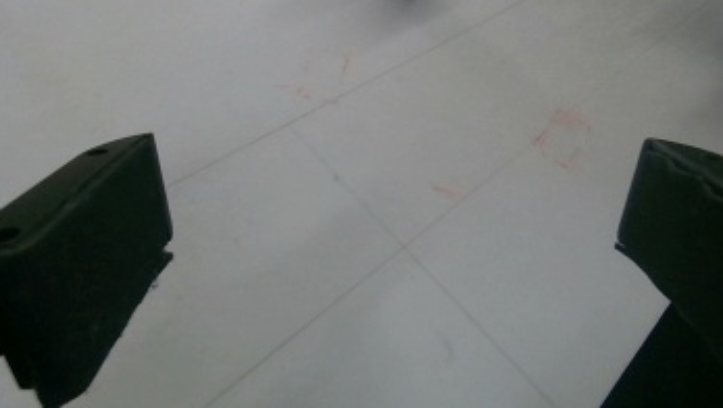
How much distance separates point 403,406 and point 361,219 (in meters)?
0.086

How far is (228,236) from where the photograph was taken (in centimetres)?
20.7

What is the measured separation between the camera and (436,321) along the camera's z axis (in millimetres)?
203

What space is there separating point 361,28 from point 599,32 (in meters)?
0.190

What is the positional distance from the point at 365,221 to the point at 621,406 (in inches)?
5.51

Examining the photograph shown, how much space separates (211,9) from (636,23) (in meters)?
0.327

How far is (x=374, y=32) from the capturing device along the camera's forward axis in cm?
29.7

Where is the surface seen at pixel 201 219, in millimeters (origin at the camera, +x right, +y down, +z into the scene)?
(-74, 7, 209)

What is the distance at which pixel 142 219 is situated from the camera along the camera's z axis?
0.079 metres

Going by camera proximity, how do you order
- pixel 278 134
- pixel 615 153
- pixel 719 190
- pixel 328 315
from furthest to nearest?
1. pixel 615 153
2. pixel 278 134
3. pixel 328 315
4. pixel 719 190

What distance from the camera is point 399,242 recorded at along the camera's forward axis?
0.221m

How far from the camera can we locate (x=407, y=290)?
20.9 centimetres

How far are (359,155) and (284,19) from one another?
0.113 m

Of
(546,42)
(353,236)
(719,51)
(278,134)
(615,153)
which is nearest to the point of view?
(353,236)

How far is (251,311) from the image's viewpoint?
0.628 ft

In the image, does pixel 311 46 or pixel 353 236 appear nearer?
pixel 353 236

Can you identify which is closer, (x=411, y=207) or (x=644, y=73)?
(x=411, y=207)

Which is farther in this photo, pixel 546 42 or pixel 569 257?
pixel 546 42

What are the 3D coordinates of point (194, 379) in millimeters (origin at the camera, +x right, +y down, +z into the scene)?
(-64, 67, 174)

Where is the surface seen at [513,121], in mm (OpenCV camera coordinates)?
(94, -51, 277)

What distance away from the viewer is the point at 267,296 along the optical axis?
0.196 metres

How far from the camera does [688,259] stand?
2.80 inches

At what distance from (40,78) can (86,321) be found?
224 mm
